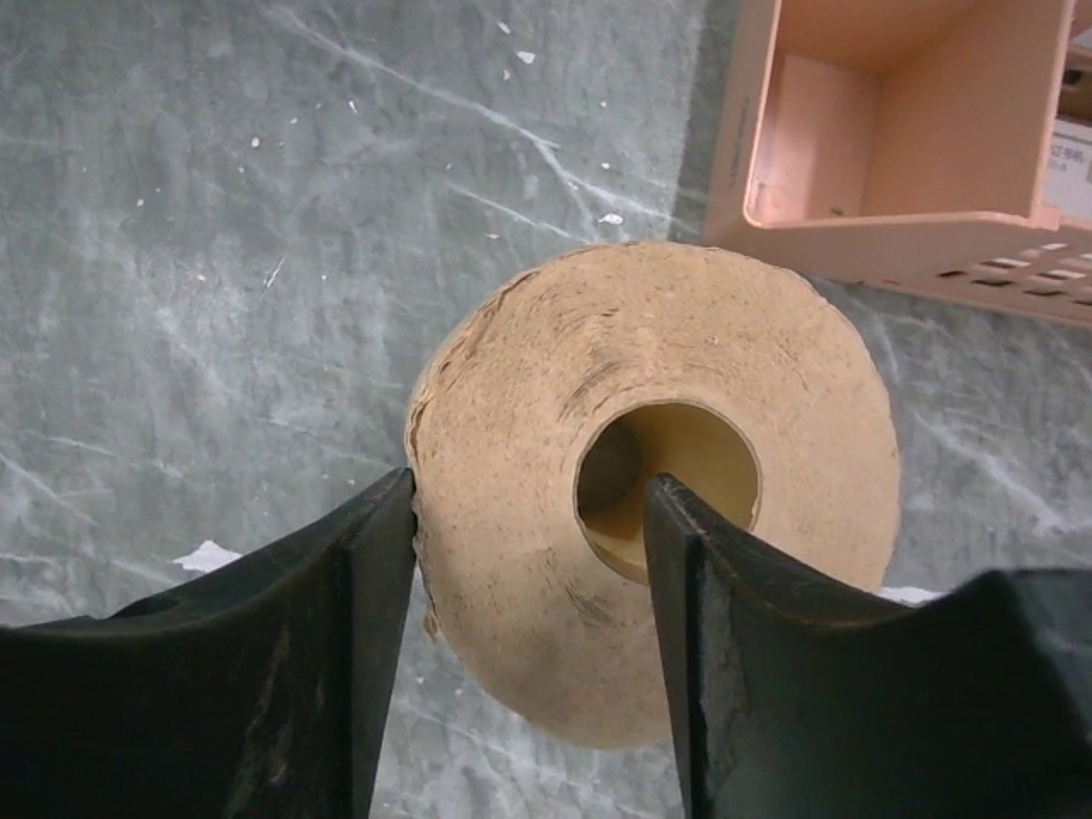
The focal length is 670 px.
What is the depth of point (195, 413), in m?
0.23
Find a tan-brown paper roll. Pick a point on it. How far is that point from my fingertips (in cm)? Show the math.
Where the fingertips would meet: at (545, 480), depth ≈ 14.9 cm
Tan-brown paper roll: at (632, 362), depth ≈ 14.3 cm
Ahead = object depth - fingertip depth = 14.3 - 14.9 = -0.6 cm
Right of the fingertips ≈ 1.9 cm
Down from the fingertips ≈ -2.6 cm
Distance = √(ahead² + right² + down²) = √((-0.6)² + 1.9² + (-2.6)²) = 3.3 cm
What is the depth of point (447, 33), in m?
0.24
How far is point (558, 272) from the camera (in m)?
0.14
